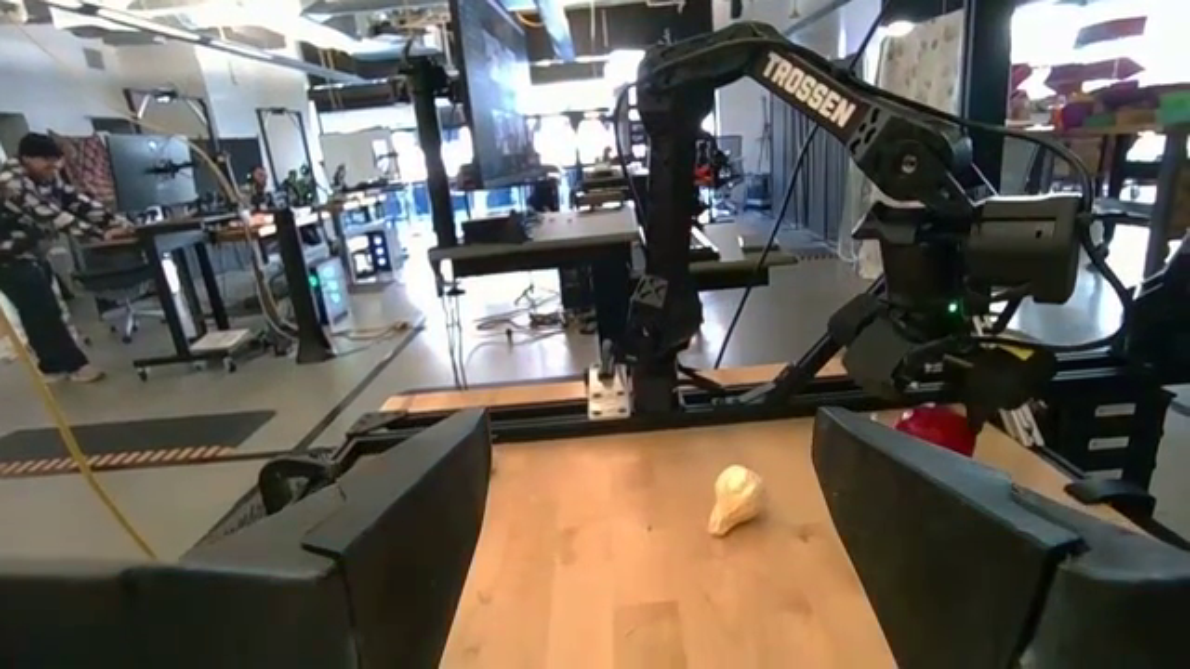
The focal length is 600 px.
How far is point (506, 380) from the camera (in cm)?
330.7
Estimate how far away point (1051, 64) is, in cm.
309.5
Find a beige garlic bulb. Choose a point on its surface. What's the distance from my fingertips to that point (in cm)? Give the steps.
Where the fingertips would meet: at (655, 445), depth: about 11.0 cm
Beige garlic bulb: at (737, 484), depth: about 51.9 cm
Forward = object depth - fingertip depth = 51.9 - 11.0 = 40.9 cm
Right of the fingertips: about 10.8 cm
Down from the fingertips: about 10.5 cm
Straight-line distance = sqrt(forward^2 + right^2 + down^2) = sqrt(40.9^2 + 10.8^2 + 10.5^2) = 43.6 cm
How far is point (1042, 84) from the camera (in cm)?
314.6
